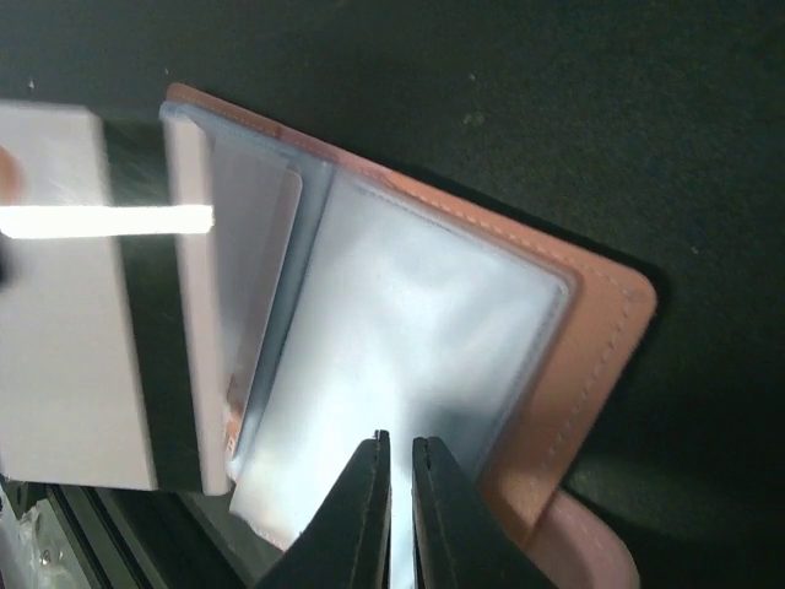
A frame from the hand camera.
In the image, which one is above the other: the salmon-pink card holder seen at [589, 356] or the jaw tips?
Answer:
The salmon-pink card holder seen at [589, 356].
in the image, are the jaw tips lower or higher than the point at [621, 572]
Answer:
Higher.
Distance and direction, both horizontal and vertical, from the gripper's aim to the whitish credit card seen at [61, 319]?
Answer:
68 millimeters left; 26 millimeters up.
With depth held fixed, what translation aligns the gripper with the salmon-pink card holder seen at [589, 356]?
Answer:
30 millimeters right; 28 millimeters up.
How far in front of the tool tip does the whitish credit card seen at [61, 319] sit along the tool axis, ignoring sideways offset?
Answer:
Approximately 11 millimeters.
